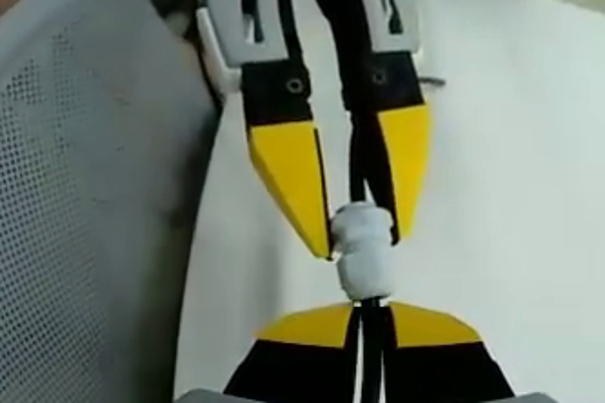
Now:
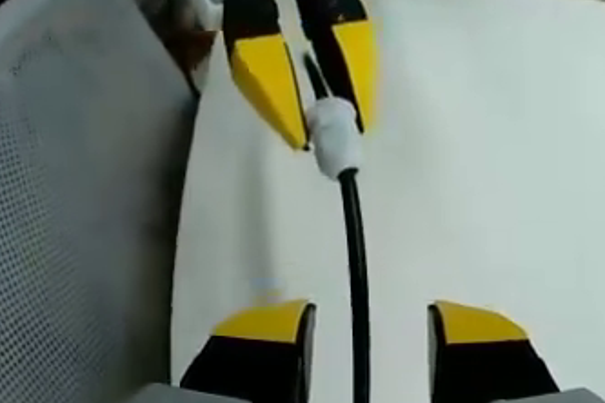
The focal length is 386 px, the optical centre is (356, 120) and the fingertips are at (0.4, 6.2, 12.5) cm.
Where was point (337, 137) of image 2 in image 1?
[365, 262]
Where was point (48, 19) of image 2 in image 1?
[57, 26]
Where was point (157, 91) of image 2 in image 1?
[174, 92]
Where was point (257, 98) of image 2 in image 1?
[274, 191]
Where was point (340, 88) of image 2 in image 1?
[378, 188]
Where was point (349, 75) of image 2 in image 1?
[391, 176]
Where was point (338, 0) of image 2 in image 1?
[389, 76]
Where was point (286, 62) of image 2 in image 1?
[313, 157]
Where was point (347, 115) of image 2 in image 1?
[382, 229]
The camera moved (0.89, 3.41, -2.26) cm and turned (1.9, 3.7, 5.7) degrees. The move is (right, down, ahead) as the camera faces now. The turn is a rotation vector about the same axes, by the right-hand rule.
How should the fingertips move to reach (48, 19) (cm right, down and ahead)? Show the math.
Same point in image 1: (57, 26)
Lens distortion: too large to triangulate
Estimated depth ≈ 18.2 cm
Right of the camera ≈ -19.7 cm
Down from the camera ≈ -6.5 cm
From the fingertips = (right, down, depth) − fingertips = (-19.7, -6.5, 18.2) − (0.4, 6.2, 12.5) = (-20.1, -12.7, 5.7) cm
Between the fingers? no
